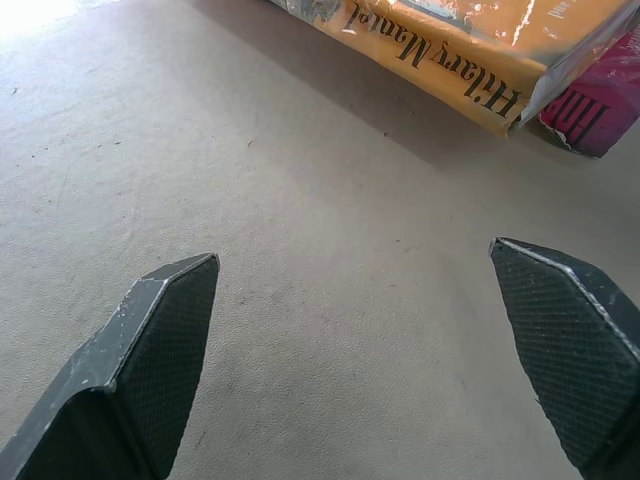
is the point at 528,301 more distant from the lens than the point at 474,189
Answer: No.
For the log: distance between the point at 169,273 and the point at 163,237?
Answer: 6.1 centimetres.
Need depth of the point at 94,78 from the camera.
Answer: 18.5 centimetres.
